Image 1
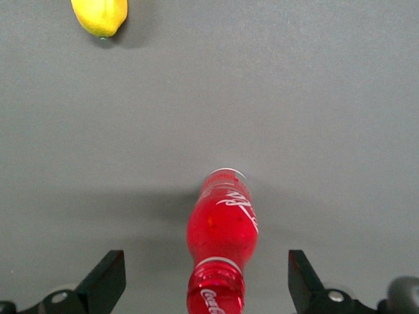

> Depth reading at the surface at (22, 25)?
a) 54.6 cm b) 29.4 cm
b
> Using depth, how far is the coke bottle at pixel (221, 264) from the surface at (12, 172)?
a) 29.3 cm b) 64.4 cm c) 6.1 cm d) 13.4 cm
a
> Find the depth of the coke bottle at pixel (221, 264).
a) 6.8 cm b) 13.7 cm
b
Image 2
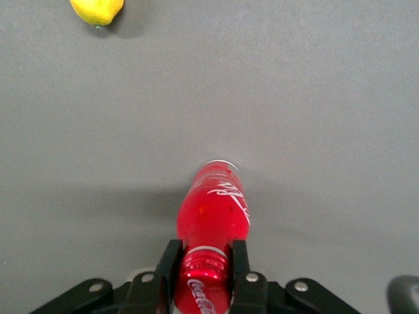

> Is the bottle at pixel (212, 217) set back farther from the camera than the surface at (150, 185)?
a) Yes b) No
b
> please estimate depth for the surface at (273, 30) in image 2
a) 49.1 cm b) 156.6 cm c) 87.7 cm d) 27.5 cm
d
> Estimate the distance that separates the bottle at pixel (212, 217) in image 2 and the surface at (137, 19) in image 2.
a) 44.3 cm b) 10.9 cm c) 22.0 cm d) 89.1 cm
c
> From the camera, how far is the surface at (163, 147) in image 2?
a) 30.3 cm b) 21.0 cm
a
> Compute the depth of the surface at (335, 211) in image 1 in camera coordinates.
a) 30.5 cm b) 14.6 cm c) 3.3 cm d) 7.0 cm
a
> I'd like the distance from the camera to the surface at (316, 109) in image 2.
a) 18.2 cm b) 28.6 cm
b
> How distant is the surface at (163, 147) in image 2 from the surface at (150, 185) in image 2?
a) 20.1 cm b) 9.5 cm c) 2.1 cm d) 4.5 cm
d
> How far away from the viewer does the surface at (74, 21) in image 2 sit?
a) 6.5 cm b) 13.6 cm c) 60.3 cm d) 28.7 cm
d
